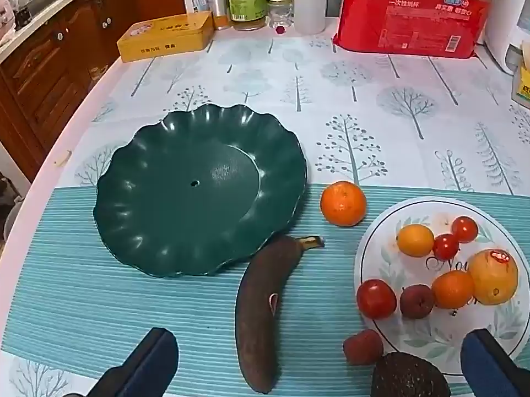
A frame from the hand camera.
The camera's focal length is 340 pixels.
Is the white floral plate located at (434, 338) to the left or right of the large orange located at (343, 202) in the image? right
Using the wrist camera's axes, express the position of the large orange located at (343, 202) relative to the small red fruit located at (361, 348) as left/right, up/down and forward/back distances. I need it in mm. left: 10 millimeters, up: 120 millimeters, forward: 65 millimeters
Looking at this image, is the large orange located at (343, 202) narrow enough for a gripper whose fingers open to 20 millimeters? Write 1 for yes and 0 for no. 0
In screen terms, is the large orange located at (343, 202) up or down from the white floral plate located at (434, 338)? up
